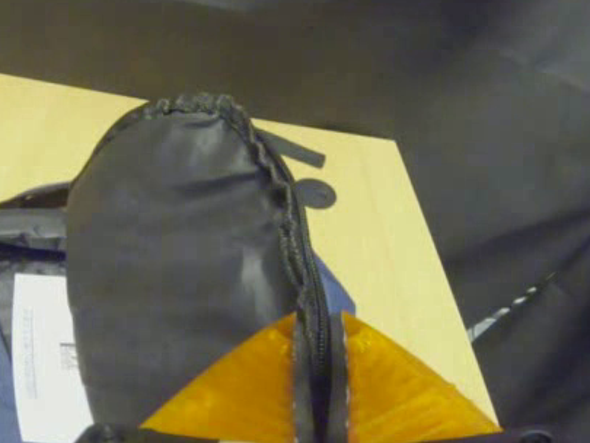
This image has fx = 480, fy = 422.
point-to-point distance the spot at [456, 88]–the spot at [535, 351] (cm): 64.8
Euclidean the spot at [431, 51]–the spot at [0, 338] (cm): 60.9
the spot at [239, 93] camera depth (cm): 64.5
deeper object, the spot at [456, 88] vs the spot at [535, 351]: spot at [535, 351]
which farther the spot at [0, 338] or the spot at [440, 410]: spot at [0, 338]
